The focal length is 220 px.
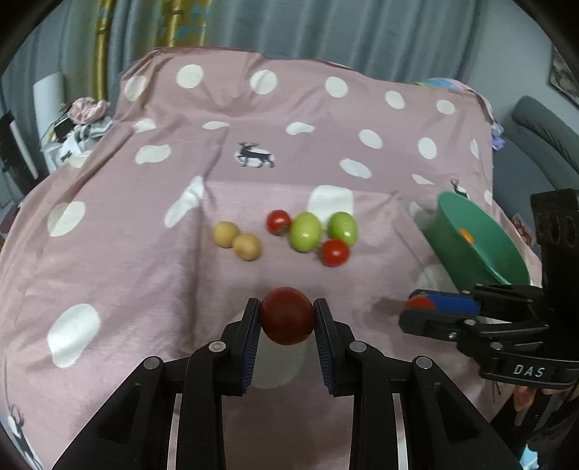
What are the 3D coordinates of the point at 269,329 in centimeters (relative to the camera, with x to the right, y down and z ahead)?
(-0.9, 4.1, 10.4)

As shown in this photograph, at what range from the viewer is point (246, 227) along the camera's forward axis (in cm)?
24.7

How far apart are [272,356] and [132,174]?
1.059 ft

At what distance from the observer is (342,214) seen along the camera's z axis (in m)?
0.252

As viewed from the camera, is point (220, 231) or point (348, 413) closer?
point (348, 413)

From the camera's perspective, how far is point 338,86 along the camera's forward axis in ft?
1.614

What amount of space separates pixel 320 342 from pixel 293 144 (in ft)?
1.387

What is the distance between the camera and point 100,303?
0.475 ft

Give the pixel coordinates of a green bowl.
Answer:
[481, 242]

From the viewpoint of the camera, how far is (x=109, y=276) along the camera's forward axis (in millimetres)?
166

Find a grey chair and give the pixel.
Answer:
[542,134]

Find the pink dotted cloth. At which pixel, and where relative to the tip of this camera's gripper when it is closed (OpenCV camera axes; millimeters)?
[144,252], offset (-147, -29, 65)

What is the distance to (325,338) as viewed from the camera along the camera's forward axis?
8.7 centimetres

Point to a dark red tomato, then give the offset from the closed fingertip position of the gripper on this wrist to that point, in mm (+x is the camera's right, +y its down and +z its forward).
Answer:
[286, 315], offset (0, -2, -28)

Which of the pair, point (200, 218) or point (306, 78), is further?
point (306, 78)

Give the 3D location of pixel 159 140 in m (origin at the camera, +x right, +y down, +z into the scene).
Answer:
(-0.254, -0.211, 0.350)

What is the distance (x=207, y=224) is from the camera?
224 millimetres

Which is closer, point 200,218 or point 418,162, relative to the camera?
point 200,218

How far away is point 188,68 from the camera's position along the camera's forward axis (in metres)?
0.381

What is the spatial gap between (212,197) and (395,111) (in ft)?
1.998

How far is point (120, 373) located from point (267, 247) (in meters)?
0.184
